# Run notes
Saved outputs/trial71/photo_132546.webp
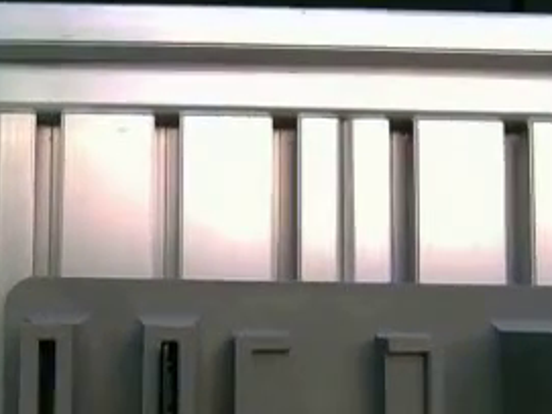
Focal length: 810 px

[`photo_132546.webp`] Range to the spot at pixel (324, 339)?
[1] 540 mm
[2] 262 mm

[2]

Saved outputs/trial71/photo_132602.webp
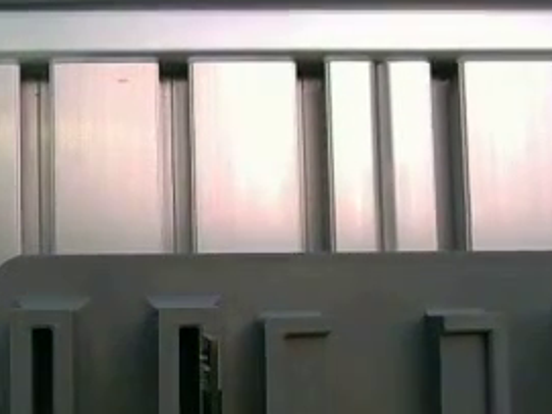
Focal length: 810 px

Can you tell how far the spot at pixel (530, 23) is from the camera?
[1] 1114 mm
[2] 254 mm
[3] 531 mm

[2]

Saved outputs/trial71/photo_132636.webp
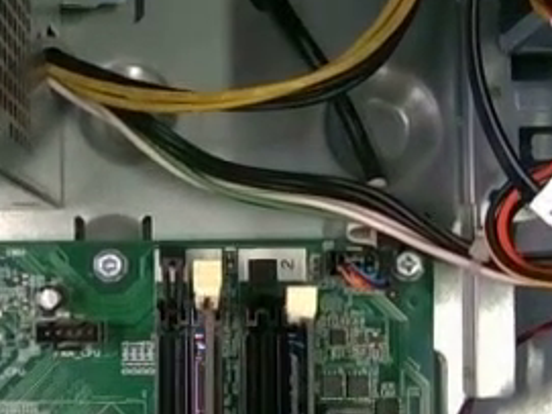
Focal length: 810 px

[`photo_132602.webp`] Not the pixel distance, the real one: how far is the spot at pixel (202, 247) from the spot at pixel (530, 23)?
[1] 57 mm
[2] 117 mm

[2]

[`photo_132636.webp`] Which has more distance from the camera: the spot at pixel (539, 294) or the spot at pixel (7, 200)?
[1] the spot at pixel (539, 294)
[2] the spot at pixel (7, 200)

[1]

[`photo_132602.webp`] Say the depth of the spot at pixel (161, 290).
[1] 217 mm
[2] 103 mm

[1]

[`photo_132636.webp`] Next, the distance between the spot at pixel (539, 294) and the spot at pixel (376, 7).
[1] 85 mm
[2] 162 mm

[1]

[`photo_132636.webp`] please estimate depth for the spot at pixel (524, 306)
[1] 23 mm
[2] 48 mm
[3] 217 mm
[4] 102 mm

[3]

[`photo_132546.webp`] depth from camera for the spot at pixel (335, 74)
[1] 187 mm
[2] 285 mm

[2]

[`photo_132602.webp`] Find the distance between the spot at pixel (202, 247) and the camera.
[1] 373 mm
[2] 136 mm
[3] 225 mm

[3]

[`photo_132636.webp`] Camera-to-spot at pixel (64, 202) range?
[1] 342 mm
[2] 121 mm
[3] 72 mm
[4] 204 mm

[4]

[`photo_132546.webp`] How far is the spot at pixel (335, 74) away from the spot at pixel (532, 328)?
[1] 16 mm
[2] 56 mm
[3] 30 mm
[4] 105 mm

[4]

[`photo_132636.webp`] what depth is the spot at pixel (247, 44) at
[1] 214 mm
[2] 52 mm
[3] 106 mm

[1]

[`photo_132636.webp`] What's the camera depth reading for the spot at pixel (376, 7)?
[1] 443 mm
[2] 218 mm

[2]

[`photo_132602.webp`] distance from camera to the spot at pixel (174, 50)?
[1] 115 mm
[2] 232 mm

[2]

